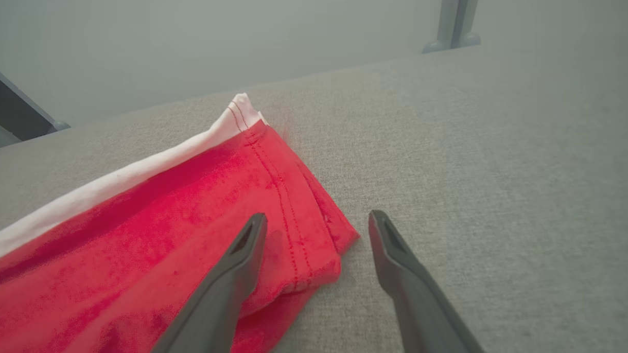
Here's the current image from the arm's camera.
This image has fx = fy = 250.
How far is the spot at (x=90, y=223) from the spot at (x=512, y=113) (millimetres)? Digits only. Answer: 266
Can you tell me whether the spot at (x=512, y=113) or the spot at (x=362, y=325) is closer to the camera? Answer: spot at (x=362, y=325)
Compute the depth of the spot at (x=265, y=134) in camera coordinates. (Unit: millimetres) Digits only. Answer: 173
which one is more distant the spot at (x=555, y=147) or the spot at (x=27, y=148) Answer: spot at (x=27, y=148)
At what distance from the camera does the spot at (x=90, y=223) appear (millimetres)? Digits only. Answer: 141
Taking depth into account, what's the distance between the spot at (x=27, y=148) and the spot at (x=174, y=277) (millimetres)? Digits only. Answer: 388
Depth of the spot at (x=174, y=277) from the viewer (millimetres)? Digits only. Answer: 117
